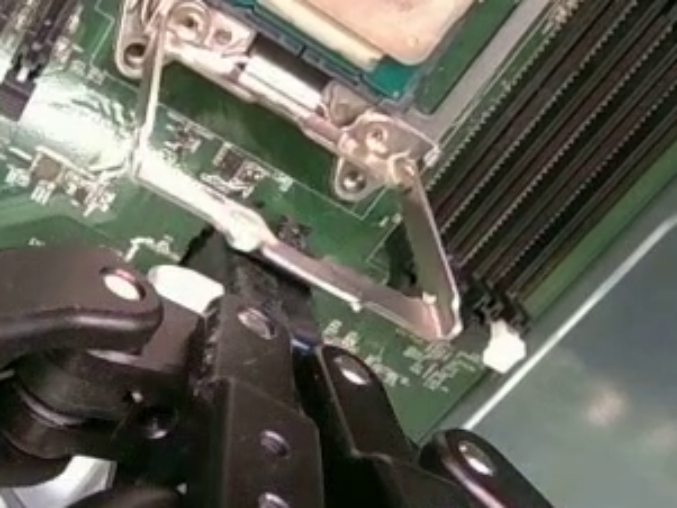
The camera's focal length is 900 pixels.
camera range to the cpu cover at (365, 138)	20 cm
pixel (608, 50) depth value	20 cm
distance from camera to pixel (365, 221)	21 cm
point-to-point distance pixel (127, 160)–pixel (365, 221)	6 cm
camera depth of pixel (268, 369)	12 cm
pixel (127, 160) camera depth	19 cm
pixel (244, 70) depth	18 cm
